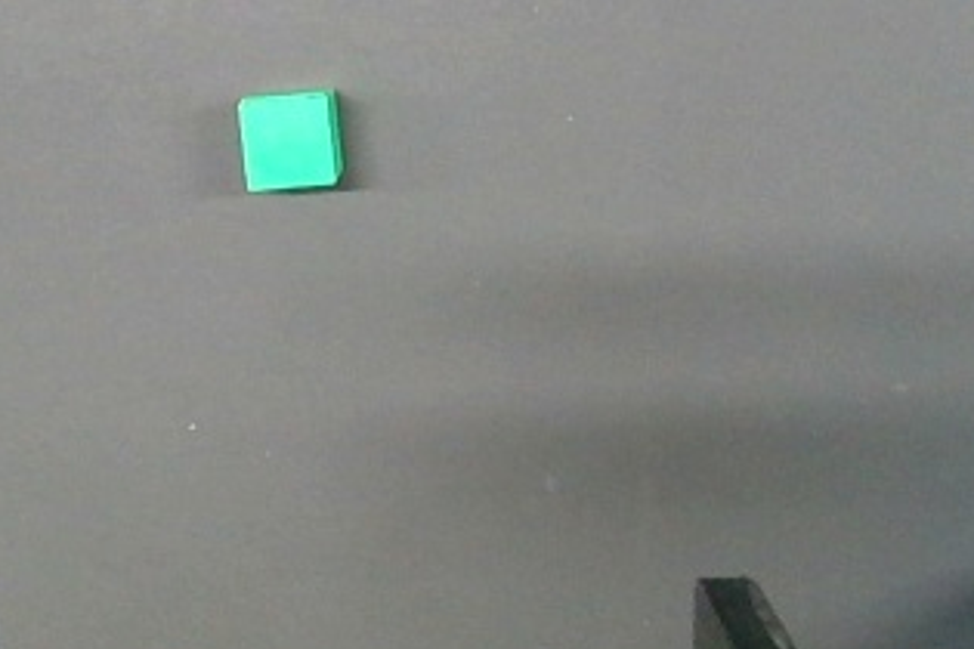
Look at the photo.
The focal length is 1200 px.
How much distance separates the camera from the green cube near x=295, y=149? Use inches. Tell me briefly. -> The range from the camera to the green cube near x=295, y=149 is 18.6 in.
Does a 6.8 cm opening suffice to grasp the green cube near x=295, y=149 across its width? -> yes
